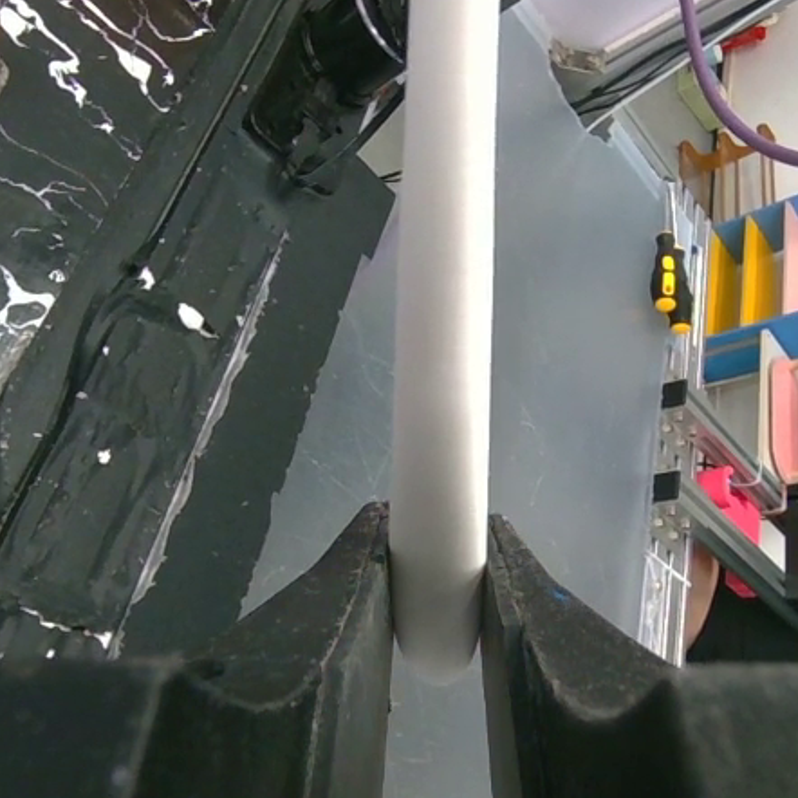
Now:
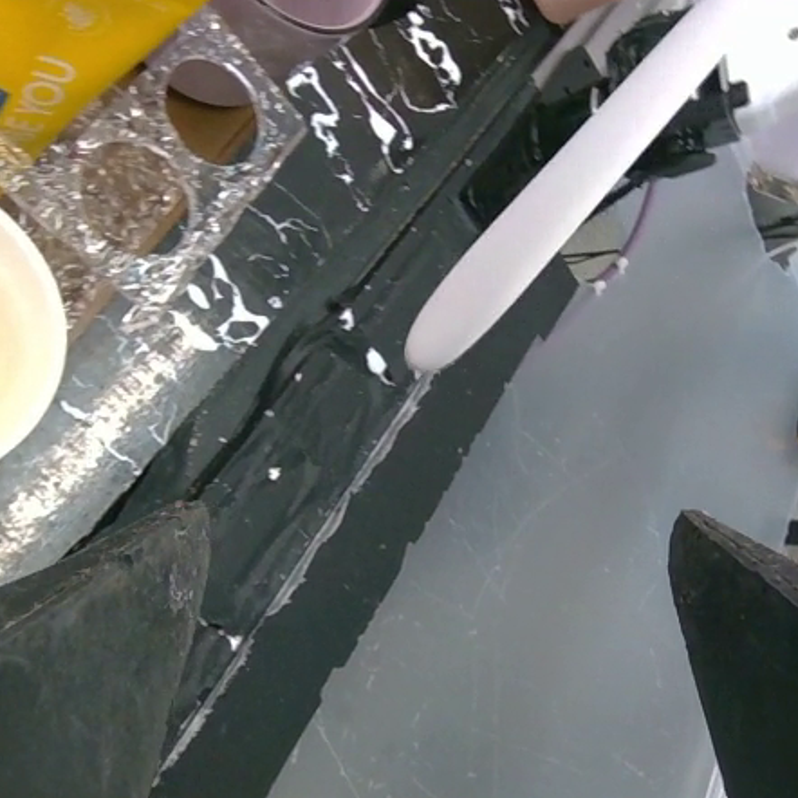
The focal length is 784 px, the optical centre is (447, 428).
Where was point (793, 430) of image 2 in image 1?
[647, 297]
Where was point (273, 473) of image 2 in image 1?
[103, 457]
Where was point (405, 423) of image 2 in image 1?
[238, 373]
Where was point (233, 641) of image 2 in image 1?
[103, 638]
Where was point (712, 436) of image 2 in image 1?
[568, 319]
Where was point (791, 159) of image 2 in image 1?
[589, 28]
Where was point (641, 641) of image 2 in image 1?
[540, 533]
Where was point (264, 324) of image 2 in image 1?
[50, 301]
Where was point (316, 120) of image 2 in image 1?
[53, 68]
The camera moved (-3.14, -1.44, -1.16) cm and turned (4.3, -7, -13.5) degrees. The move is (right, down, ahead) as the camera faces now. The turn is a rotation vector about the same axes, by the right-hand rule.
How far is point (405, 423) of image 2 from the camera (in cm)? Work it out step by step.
Match in image 1: (238, 373)
Lens distortion: small
Corrected for the turn = (238, 373) rotated by (-4.3, 7, 13.5) degrees = (349, 397)
Shift in x = 349 - 405 = -56 px
Pixels from centre = 349 - 447 = -98 px
Depth = (focal length · move right - pixels from centre · move ahead) / shift = (784 · (-3.14) - (-98) · (-1.16)) / (-56) = (-2461.76 - 113.68) / (-56) = -2575.44 / (-56) = 46.0 cm
